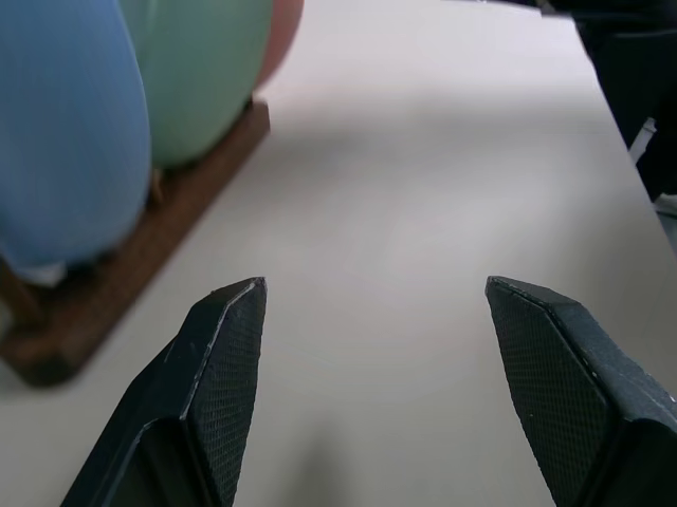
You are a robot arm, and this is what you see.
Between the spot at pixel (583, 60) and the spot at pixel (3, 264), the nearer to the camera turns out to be the spot at pixel (3, 264).
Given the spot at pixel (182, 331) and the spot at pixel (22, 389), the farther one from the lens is the spot at pixel (22, 389).
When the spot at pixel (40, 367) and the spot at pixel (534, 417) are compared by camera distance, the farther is the spot at pixel (40, 367).
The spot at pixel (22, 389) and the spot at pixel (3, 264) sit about 1.9 inches from each other.
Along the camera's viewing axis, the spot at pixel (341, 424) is 5.0 inches out.
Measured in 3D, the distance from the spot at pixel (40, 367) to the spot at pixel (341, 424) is 4.1 inches.
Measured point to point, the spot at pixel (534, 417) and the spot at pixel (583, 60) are 16.5 inches apart.
